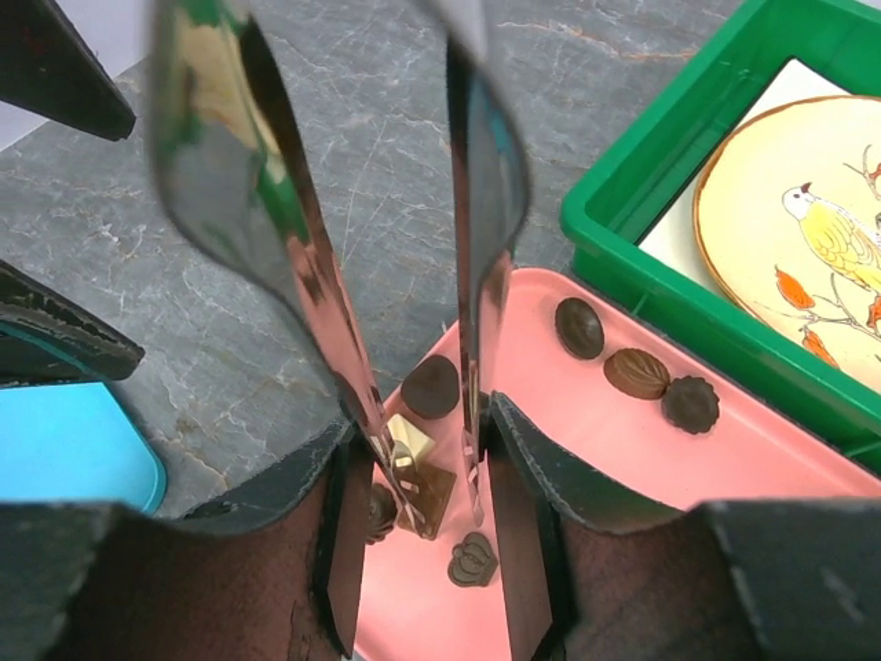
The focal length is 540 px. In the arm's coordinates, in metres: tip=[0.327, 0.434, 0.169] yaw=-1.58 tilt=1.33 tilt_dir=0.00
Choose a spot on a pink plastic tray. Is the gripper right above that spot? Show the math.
Pink plastic tray: pixel (423, 618)
Going straight down, the gripper lands at: (446, 493)
Offset right in the image ≈ -0.012 m
Offset up in the image ≈ -0.056 m
Image right, in the arm's axes = (cos(yaw), sin(yaw)) = (cos(-1.58), sin(-1.58)) = (-0.009, -1.000)
Image up, in the arm's axes = (-sin(yaw), cos(yaw)) = (1.000, -0.009)
Move = offset right × image right + offset up × image up = -0.012 × (-0.009, -1.000) + (-0.056) × (1.000, -0.009) = (-0.056, 0.013) m
Target = tip + move = (0.327, 0.434) + (-0.056, 0.013) = (0.271, 0.447) m
Length of the move = √((-0.056)² + 0.013²) = 0.057 m
Lined up (within 0.02 m)? 0.057 ≥ 0.02, so no
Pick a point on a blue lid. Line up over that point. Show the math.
Blue lid: pixel (72, 446)
Going straight down, the gripper lands at: (446, 493)
Offset right in the image ≈ -0.212 m
Offset up in the image ≈ 0.030 m
Image right, in the arm's axes = (cos(yaw), sin(yaw)) = (cos(-1.58), sin(-1.58)) = (-0.009, -1.000)
Image up, in the arm's axes = (-sin(yaw), cos(yaw)) = (1.000, -0.009)
Move = offset right × image right + offset up × image up = -0.212 × (-0.009, -1.000) + 0.030 × (1.000, -0.009) = (0.032, 0.212) m
Target = tip + move = (0.327, 0.434) + (0.032, 0.212) = (0.359, 0.646) m
Length of the move = √(0.032² + 0.212²) = 0.214 m
Lined up to begin with (within 0.02 m)? 0.214 ≥ 0.02, so no
